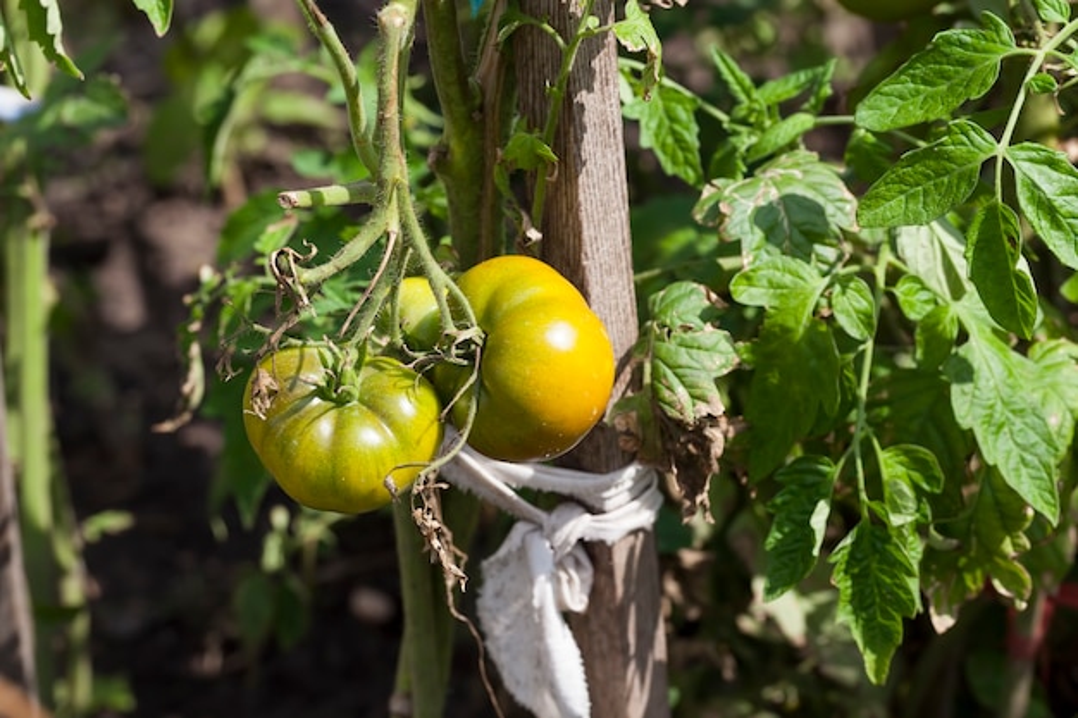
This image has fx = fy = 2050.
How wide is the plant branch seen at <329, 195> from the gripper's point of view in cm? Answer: 0.8
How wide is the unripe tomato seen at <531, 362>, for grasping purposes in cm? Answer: 7.3
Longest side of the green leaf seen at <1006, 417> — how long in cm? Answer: 8.3
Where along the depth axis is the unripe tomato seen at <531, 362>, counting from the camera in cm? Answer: 73.2
